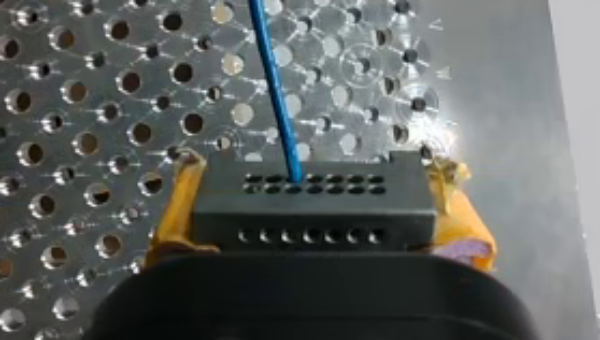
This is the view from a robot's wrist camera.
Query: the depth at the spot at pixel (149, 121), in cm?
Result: Depth: 24.6 centimeters.
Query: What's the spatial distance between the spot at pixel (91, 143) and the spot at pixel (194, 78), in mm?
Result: ~46 millimeters
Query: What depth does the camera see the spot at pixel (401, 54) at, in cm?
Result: Roughly 25.5 centimeters.
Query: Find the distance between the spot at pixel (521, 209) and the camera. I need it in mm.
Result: 268 millimeters from the camera.
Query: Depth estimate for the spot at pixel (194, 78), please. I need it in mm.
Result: Maybe 246 millimeters.
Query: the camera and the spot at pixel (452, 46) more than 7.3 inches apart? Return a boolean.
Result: true
